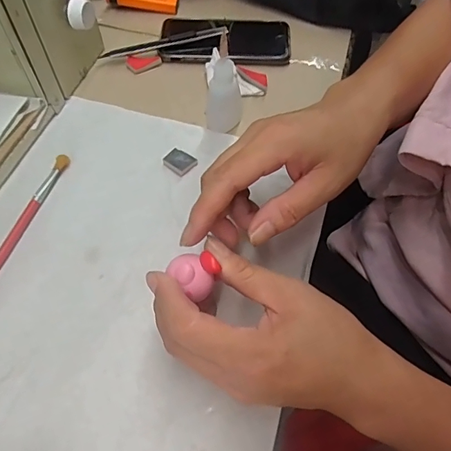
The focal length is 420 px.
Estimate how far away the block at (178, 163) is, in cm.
36.4
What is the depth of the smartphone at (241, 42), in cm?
44.6
